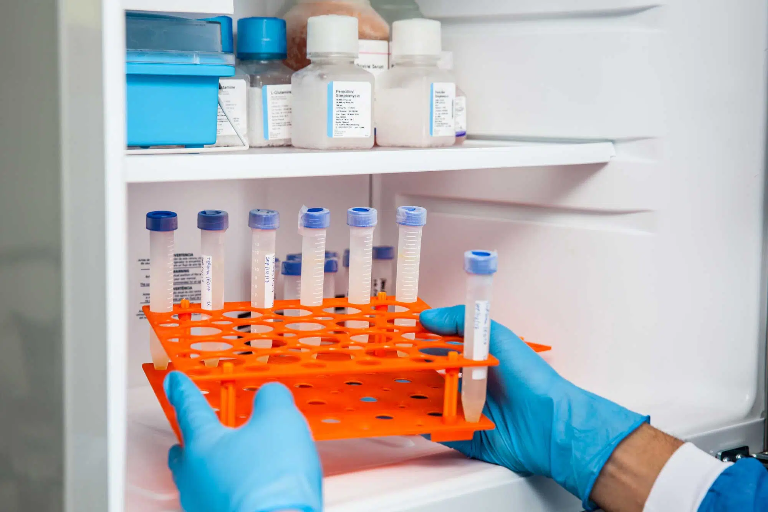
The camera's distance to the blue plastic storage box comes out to 0.873 metres.
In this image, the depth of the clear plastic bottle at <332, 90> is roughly 0.944 metres.
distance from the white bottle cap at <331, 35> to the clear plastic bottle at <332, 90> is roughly 0.045 metres
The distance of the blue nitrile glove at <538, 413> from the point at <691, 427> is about 0.186 metres.
